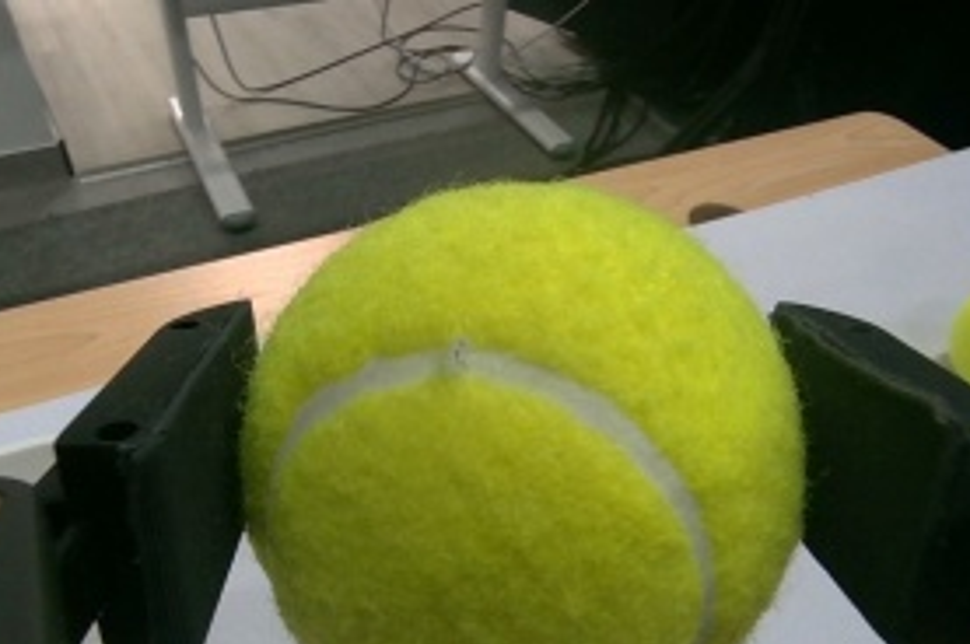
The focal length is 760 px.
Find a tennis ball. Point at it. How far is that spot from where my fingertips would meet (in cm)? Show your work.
Where the fingertips would meet: at (495, 387), depth ≈ 10.8 cm
Tennis ball: at (520, 435), depth ≈ 7.4 cm
Forward = object depth - fingertip depth = 7.4 - 10.8 = -3.4 cm
Right of the fingertips ≈ 0.1 cm
Down from the fingertips ≈ 0.6 cm
Total distance = √(forward² + right² + down²) = √((-3.4)² + 0.1² + 0.6²) = 3.5 cm
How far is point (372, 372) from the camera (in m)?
0.081
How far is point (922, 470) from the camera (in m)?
0.080
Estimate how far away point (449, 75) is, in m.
2.135
